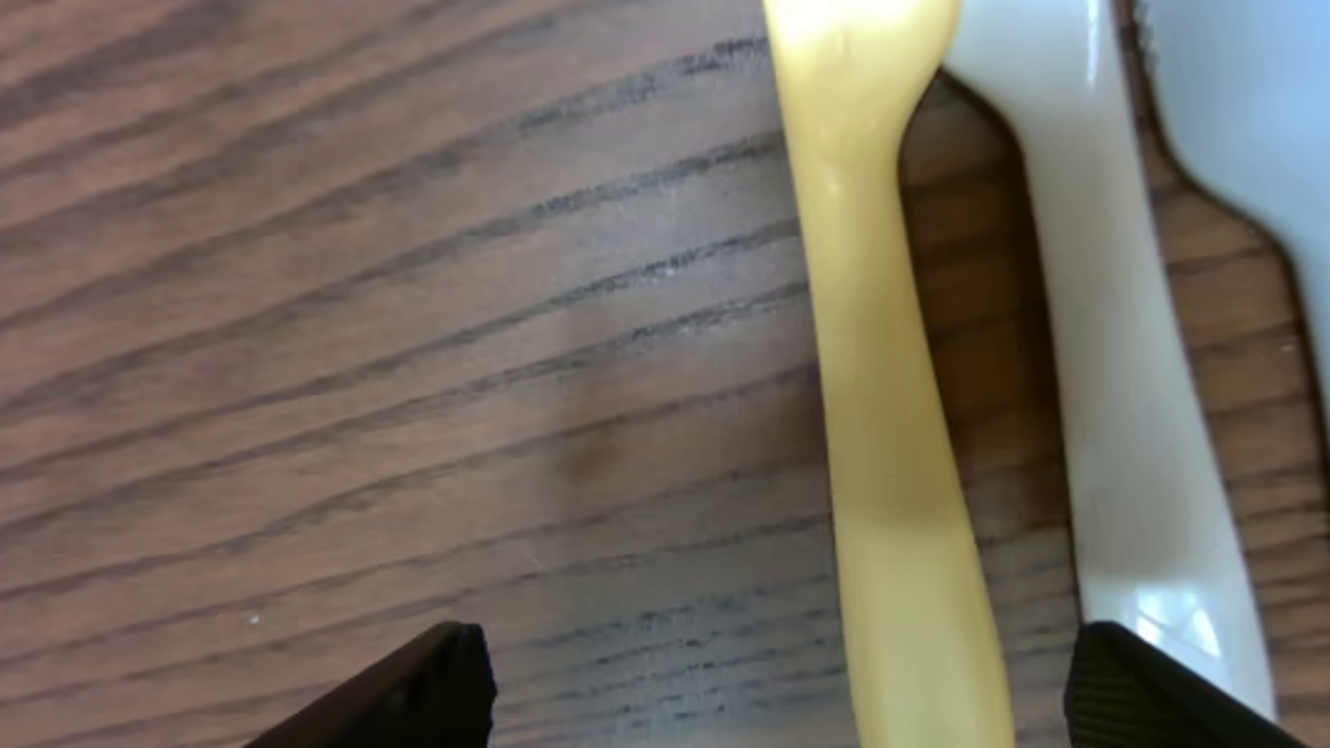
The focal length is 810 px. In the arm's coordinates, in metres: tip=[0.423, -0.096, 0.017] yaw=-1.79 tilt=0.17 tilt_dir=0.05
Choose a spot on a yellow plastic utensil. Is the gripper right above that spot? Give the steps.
Yellow plastic utensil: at (888, 418)
Going straight down, the gripper lands at: (775, 560)
Offset right in the picture ≈ 0.015 m
Offset up in the picture ≈ 0.024 m
Picture right, in the arm's axes = (cos(yaw), sin(yaw)) = (cos(-1.79), sin(-1.79)) = (-0.217, -0.976)
Picture up, in the arm's axes = (-sin(yaw), cos(yaw)) = (0.976, -0.217)
Move = offset right × picture right + offset up × picture up = 0.015 × (-0.217, -0.976) + 0.024 × (0.976, -0.217) = (0.020, -0.020) m
Target = tip + move = (0.423, -0.096) + (0.020, -0.020) = (0.443, -0.116) m
Distance to move = √(0.020² + (-0.020)²) = 0.028 m
Lined up (within 0.02 m)? 0.028 ≥ 0.02, so no
